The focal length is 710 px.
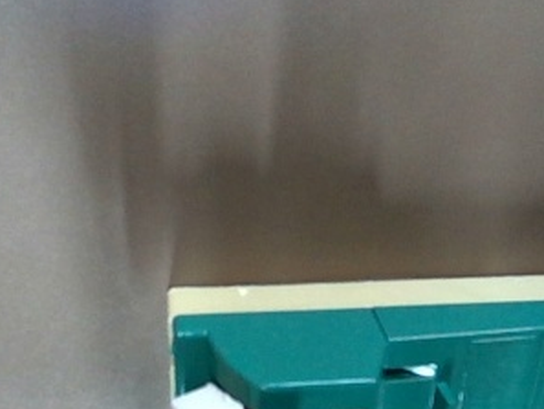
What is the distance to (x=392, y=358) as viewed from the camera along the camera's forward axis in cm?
17.4

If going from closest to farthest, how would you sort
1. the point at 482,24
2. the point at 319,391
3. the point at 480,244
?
1. the point at 319,391
2. the point at 482,24
3. the point at 480,244

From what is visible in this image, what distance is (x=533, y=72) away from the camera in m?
0.186

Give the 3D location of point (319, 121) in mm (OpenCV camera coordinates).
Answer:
(12, -20, 182)

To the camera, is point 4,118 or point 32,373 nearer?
point 4,118

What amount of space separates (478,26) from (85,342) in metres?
0.132

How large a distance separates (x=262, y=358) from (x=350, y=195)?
5.2 cm

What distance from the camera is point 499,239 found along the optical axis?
20.1 centimetres

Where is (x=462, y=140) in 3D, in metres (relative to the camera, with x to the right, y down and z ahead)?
(0.050, -0.016, 0.189)

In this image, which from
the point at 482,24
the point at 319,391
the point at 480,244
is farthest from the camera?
the point at 480,244

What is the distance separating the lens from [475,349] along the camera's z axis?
0.178 m

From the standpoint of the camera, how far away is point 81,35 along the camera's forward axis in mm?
167

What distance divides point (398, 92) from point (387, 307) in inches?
2.16

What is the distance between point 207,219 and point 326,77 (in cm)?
4.7

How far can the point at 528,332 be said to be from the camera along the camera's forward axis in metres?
0.180

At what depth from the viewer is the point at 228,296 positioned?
0.188 m

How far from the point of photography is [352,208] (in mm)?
191

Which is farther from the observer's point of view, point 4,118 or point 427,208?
point 427,208

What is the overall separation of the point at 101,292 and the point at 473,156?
0.106 meters

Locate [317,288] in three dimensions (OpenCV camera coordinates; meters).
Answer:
(0.012, 0.023, 0.194)

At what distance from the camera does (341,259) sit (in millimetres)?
196

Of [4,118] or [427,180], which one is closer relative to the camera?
[4,118]

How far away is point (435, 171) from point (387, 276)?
1.26 inches
